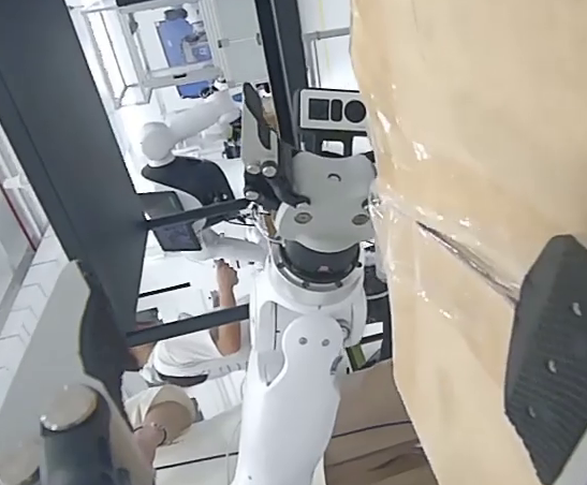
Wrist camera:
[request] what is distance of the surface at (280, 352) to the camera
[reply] The camera is 443 mm from the surface at (280, 352).
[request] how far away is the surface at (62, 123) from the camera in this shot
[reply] Its depth is about 737 mm.
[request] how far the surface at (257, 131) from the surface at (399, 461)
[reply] They're about 731 mm apart.
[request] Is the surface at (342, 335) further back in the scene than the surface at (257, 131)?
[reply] Yes.
